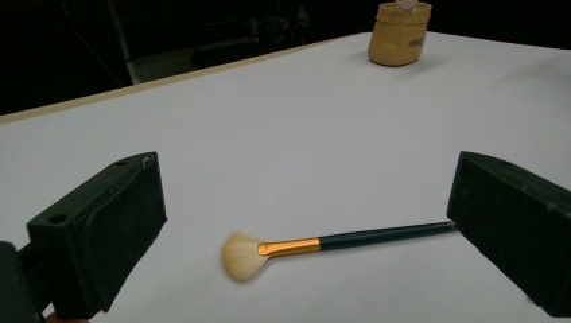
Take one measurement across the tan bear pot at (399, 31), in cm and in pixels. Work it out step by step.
Physical span ≈ 7.2 cm
Opposite edges: (374, 27), (423, 38)
Span in pixels = √((423 − 374)² + (38 − 27)²) = 50 px
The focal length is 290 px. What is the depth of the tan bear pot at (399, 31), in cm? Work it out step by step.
Depth = focal length × physical span ÷ span in pixels = 290 × 7.2 ÷ 50 = 41.8 cm
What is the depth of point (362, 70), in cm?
43.8
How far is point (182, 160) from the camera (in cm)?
25.4
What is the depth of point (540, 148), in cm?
25.0
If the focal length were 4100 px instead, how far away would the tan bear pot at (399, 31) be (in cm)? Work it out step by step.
Depth = focal length × physical span ÷ span in pixels = 4100 × 7.2 ÷ 50 = 590.4 cm
